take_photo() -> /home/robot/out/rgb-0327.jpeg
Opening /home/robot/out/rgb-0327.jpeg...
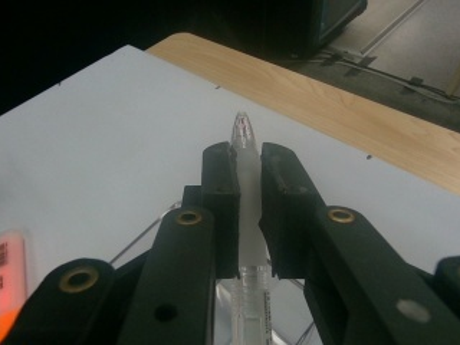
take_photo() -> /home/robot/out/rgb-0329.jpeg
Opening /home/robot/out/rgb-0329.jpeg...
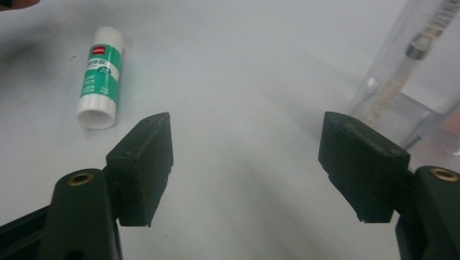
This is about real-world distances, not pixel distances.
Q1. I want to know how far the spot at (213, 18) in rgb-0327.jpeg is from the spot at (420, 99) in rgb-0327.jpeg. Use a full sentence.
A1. The spot at (213, 18) in rgb-0327.jpeg and the spot at (420, 99) in rgb-0327.jpeg sit about 993mm from each other.

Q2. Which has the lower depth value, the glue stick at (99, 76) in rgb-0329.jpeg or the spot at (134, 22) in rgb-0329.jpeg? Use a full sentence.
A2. Out of the glue stick at (99, 76) in rgb-0329.jpeg and the spot at (134, 22) in rgb-0329.jpeg, closest to the camera is the glue stick at (99, 76) in rgb-0329.jpeg.

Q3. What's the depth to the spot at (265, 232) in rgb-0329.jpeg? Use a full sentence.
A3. Along the camera's viewing axis, the spot at (265, 232) in rgb-0329.jpeg is 136mm out.

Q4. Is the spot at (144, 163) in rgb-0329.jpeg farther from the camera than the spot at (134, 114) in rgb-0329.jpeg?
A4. no

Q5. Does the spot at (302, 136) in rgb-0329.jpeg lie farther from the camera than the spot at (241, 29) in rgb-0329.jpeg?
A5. no

